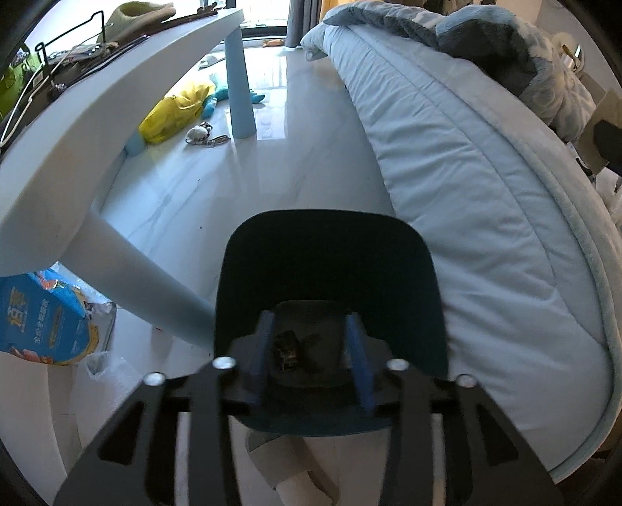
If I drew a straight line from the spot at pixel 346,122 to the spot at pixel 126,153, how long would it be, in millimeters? 873 millimeters
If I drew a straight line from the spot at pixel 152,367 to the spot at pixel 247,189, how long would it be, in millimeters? 506 millimeters
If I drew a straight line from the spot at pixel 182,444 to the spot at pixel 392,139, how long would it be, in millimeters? 711 millimeters
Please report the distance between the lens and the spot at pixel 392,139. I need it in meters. 0.361 meters
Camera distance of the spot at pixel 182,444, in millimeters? 322 millimeters
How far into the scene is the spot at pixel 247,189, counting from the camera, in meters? 0.618 meters
